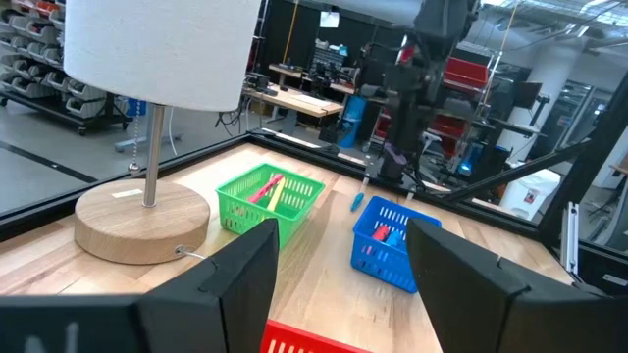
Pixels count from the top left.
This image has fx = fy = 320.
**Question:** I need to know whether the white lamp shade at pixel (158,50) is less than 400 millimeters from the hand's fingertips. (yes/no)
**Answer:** Yes.

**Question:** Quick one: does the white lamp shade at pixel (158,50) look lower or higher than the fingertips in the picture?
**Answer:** Higher.

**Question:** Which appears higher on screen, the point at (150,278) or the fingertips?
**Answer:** The fingertips.

